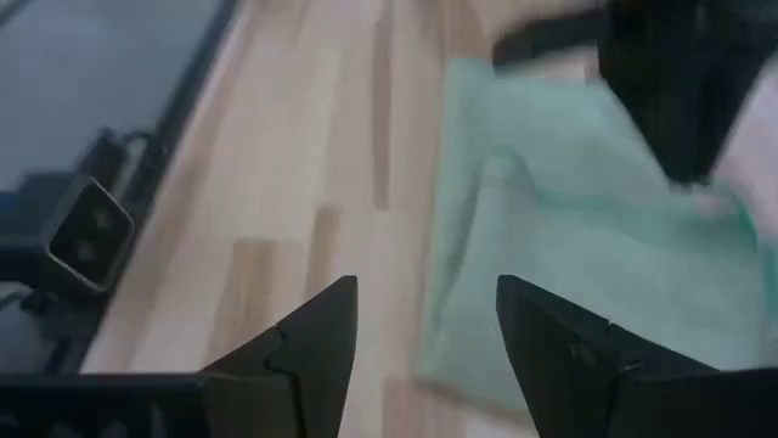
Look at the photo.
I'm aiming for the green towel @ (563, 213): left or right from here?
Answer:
I'm going with right.
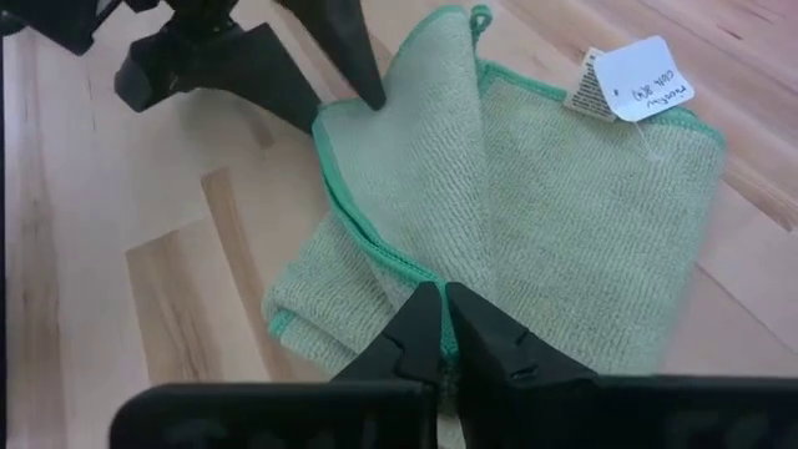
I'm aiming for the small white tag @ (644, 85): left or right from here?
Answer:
I'm going with right.
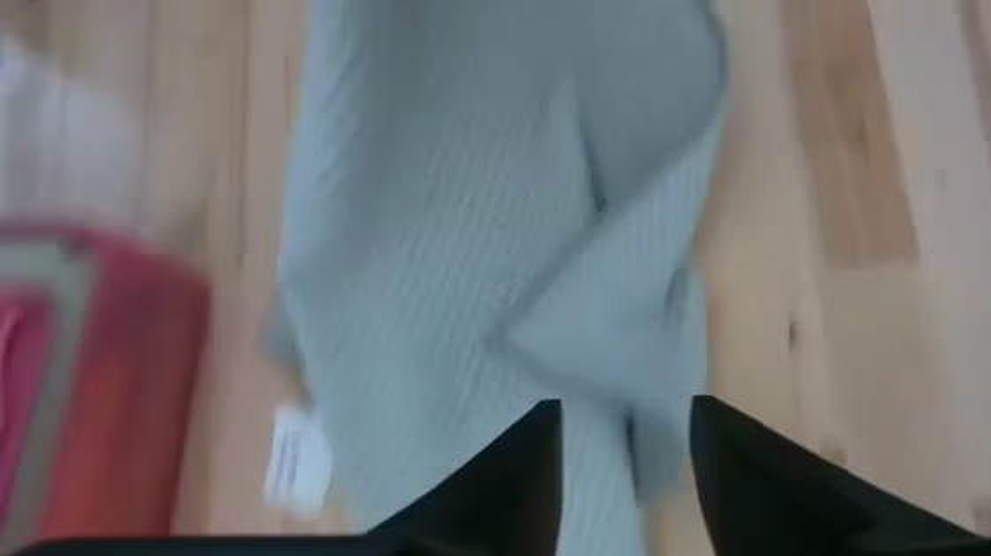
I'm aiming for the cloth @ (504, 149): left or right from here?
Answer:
I'm going with left.
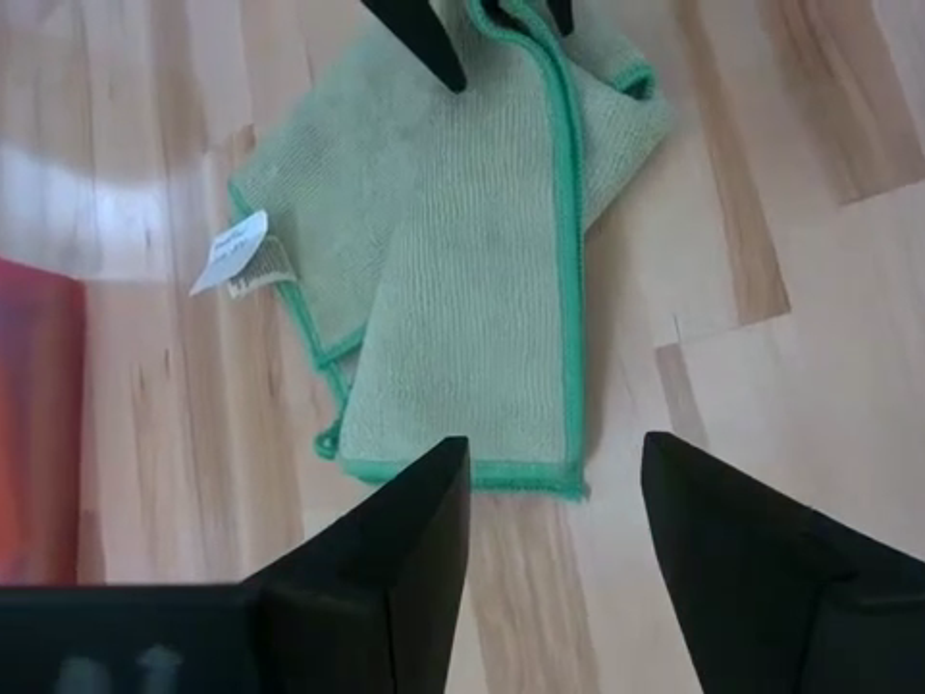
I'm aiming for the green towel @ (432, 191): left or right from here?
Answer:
I'm going with left.
